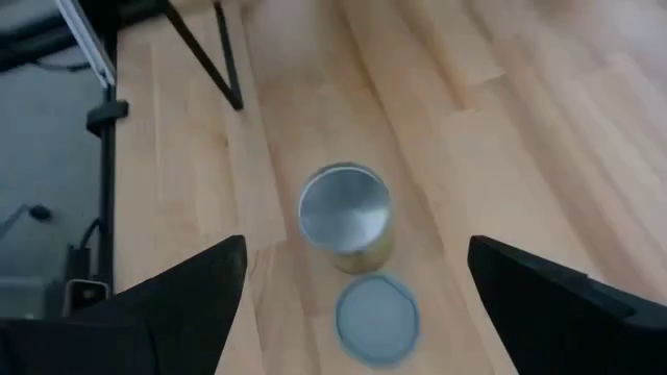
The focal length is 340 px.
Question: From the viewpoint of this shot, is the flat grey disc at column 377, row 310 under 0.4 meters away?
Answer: yes

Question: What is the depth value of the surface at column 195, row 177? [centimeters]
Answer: 38.9 centimeters

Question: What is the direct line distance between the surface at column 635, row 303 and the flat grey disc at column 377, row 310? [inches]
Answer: 7.7 inches

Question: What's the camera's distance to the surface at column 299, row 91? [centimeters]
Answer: 41.0 centimeters

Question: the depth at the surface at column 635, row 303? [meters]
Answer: 0.064 meters

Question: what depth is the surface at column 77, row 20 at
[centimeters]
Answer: 45.3 centimeters

